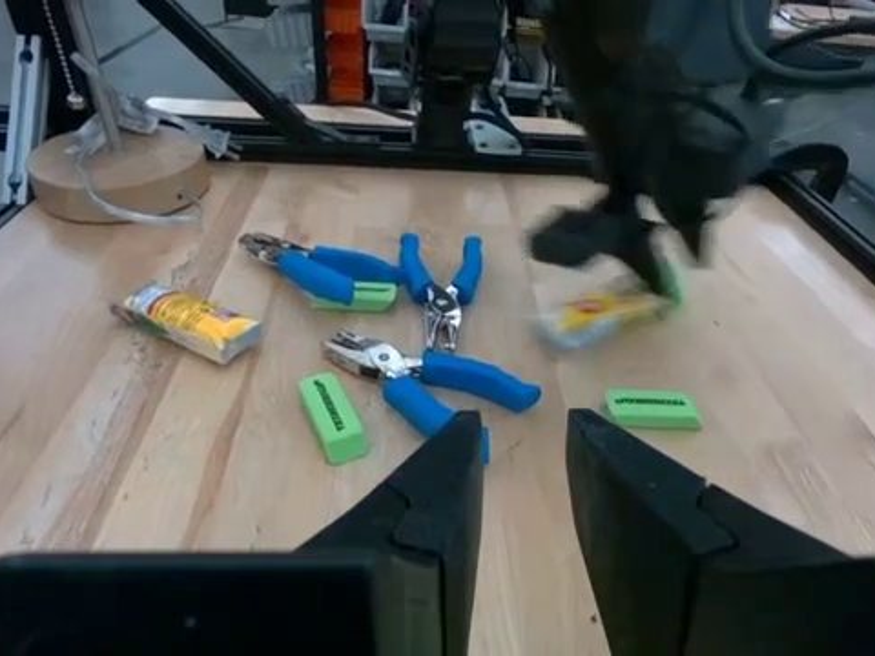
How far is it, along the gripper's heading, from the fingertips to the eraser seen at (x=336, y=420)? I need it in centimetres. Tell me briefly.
18.5 cm.

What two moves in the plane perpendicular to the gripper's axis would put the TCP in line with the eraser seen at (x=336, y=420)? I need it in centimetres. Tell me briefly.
Move 8.0 cm left and 9.9 cm down.

